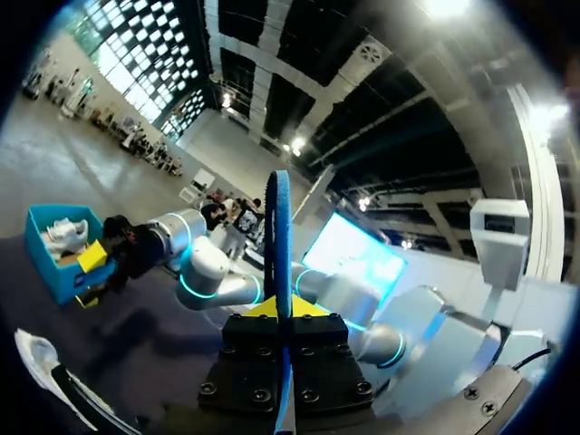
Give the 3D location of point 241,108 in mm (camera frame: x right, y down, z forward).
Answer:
(-1916, -4679, 6729)

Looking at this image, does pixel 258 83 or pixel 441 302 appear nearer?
pixel 441 302

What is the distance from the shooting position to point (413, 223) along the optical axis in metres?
5.654

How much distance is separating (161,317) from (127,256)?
539 mm

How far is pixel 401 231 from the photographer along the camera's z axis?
250.98 inches

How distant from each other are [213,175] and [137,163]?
10.491 feet

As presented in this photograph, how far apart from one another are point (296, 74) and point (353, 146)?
262.4 centimetres

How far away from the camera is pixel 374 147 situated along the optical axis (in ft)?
14.777

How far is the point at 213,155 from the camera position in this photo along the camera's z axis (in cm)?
717.8

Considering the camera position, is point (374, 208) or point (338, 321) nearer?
point (338, 321)

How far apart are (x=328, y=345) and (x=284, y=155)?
321.37 inches

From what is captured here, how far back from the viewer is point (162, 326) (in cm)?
52.0

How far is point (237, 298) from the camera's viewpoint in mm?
485

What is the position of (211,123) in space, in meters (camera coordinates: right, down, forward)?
(-3.374, -4.341, 7.183)

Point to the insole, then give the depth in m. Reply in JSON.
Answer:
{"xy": [280, 227], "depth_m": 0.092}

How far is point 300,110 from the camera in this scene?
5107 millimetres

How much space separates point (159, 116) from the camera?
558.9cm

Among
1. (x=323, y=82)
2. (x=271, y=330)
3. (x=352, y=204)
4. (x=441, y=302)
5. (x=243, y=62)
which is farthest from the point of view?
(x=352, y=204)
